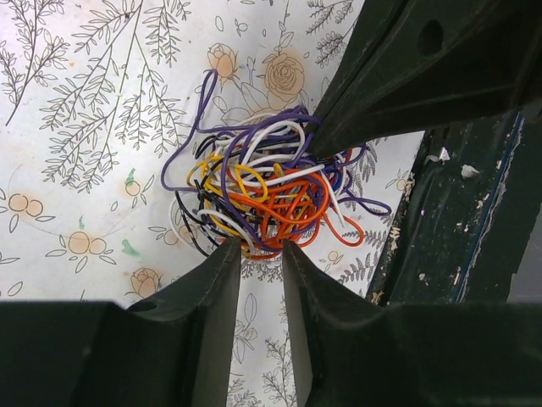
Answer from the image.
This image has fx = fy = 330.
What is the distance between the camera and point column 224, row 320? No need to be exact. Tell me briefly.
About 4 inches from the camera.
Point column 281, row 366 is how far from the camera? No need to be exact. Tell me briefly.
Around 9 inches.
Quick check: how far is point column 382, row 97 from point column 224, row 320? No need to be exact. Tell me briefly.
It's about 4 inches.
Depth to point column 57, row 47, please. No need to be exact. Tell me briefly.
The depth is 7 inches.
